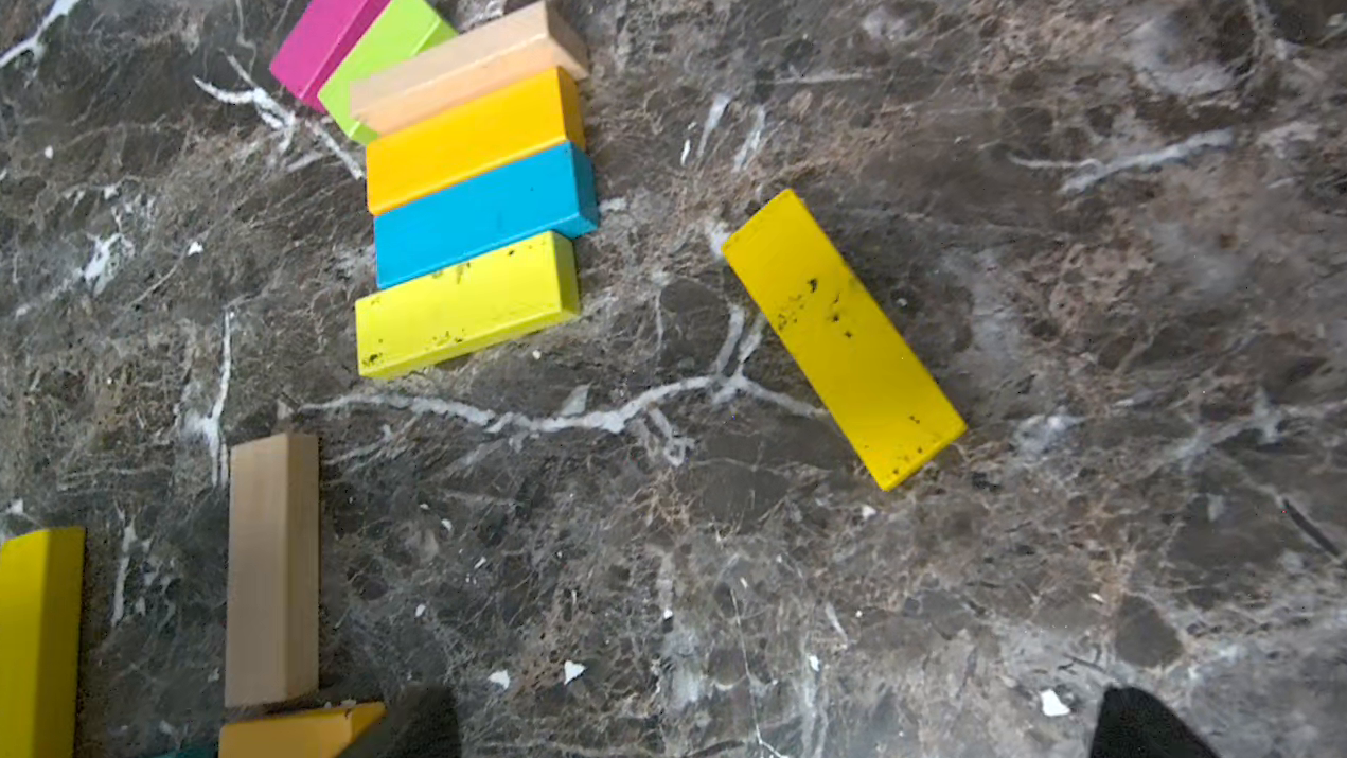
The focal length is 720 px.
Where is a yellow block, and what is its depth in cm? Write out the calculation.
Location: (875, 387)
Opposite edges: (751, 219), (927, 461)
Size in the image = sqrt((927 - 751)^2 + (461 - 219)^2) = 299 px
True size: about 9.0 cm
Depth = focal length * true size / size in the image = 720 * 9.0 / 299 = 21.7 cm
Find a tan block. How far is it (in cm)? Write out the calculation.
Location: (275, 466)
Opposite edges: (229, 569), (319, 570)
Size in the image = sqrt((319 - 229)^2 + (570 - 569)^2) = 90 px
True size: about 3.4 cm
Depth = focal length * true size / size in the image = 720 * 3.4 / 90 = 27.2 cm
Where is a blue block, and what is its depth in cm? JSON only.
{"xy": [529, 197], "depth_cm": 26.5}
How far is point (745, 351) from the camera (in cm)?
24.2
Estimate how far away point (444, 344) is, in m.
0.264
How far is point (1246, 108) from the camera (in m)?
0.210
